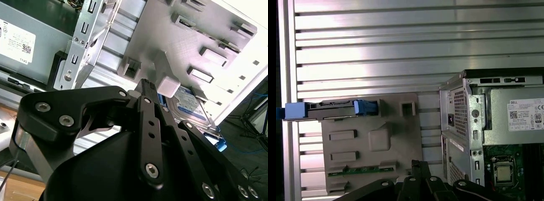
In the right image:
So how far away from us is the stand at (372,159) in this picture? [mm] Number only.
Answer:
365
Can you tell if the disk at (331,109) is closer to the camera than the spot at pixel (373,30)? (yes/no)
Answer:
Yes.
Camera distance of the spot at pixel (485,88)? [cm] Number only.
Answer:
21.3
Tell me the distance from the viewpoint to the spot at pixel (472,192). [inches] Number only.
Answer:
3.8
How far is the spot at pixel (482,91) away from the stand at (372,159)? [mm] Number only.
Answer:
273
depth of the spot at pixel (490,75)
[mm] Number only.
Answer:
213
